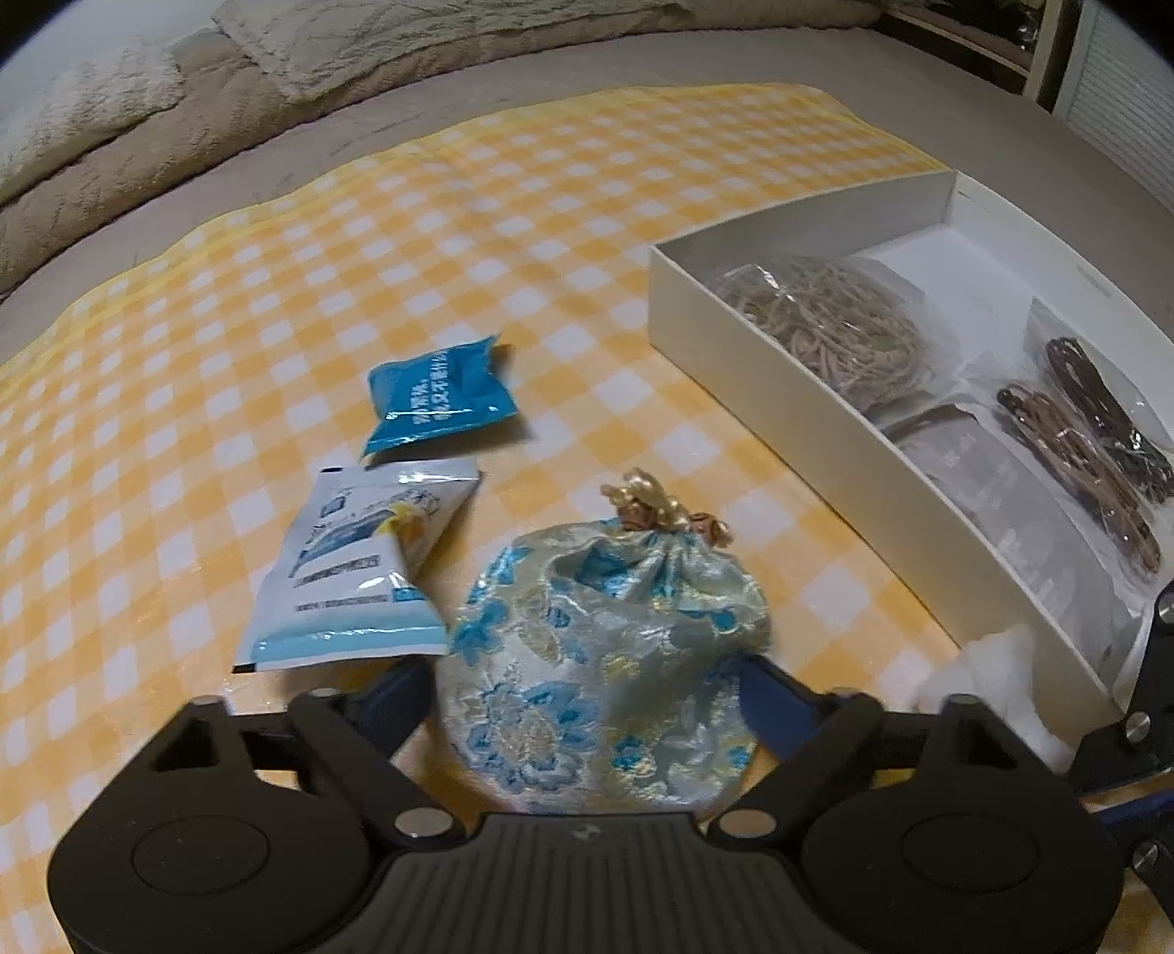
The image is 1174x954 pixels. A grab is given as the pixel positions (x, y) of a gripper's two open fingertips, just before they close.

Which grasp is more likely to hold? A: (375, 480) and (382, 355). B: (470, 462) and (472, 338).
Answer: B

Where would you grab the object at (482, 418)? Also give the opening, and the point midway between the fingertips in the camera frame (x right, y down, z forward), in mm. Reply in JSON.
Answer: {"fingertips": [[459, 337], [460, 467]], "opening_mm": 75, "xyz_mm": [-53, -58, 219]}

